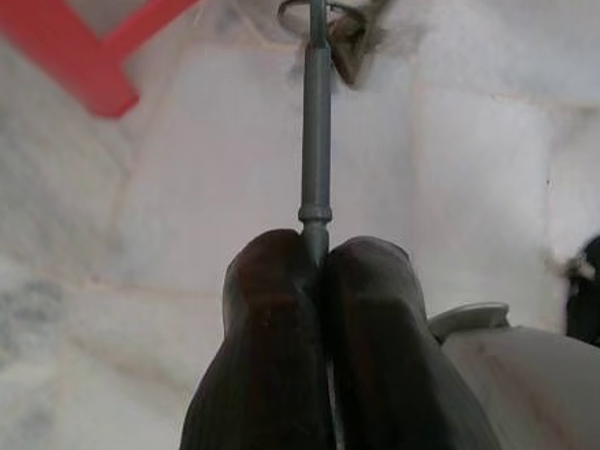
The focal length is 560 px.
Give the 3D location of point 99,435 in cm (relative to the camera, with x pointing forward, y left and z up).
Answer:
(66.7, 25.1, -26.3)

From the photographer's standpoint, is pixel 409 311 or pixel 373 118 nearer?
pixel 409 311

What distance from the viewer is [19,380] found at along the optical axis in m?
0.67

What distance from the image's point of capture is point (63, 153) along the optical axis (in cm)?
66.7

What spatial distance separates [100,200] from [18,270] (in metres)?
0.14

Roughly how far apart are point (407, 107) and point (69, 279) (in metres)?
0.45

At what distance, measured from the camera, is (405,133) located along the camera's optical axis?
644 millimetres

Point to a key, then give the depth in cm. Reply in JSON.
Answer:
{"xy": [315, 108], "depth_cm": 10.4}

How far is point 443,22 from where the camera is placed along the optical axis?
0.65 metres

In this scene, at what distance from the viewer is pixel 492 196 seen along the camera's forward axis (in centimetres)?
64.0

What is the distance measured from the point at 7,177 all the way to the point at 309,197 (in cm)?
67.6

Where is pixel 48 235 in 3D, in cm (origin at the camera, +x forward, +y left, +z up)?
(66.4, 30.9, -1.4)

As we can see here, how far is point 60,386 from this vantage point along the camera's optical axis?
0.67 m

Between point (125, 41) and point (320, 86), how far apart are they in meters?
0.49

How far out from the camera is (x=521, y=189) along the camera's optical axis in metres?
0.64

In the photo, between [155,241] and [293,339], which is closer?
[293,339]

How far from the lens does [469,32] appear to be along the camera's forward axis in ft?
2.12
